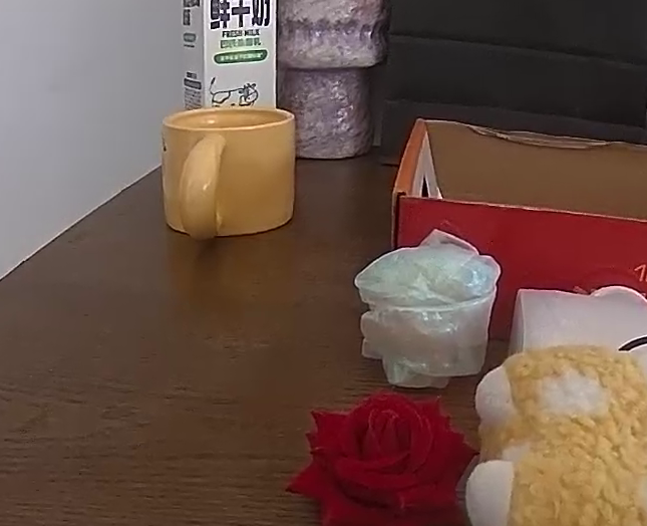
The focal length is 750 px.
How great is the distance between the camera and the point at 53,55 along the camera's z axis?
0.873 m

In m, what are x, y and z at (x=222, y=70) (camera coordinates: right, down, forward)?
(-0.095, -0.176, 0.668)

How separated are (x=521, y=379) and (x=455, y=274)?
3.65 inches

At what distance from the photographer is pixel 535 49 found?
67.4 centimetres

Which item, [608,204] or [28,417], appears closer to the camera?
[28,417]

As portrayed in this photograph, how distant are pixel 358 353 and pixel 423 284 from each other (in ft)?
0.211

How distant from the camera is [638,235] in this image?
1.083ft

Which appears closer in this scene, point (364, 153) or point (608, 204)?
point (608, 204)

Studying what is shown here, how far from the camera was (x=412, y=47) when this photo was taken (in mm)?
698

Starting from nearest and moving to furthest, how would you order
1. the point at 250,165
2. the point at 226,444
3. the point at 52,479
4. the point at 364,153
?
1. the point at 52,479
2. the point at 226,444
3. the point at 250,165
4. the point at 364,153

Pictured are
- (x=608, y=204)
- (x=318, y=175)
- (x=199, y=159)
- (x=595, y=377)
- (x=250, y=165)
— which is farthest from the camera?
(x=318, y=175)

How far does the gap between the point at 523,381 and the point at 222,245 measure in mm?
316

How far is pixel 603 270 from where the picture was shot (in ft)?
1.113

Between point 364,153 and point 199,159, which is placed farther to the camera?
point 364,153

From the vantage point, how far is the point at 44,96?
35.11 inches

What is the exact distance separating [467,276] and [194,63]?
457mm

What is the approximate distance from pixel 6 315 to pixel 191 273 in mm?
116

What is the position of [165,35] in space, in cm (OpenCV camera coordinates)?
(-19.0, -26.9, 84.3)

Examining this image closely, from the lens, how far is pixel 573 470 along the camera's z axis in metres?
0.181

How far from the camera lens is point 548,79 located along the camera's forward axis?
0.680m

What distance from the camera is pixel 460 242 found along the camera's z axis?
33.2 cm

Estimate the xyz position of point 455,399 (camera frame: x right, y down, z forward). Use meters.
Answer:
(0.056, 0.058, 0.313)

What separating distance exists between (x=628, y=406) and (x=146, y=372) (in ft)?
0.715
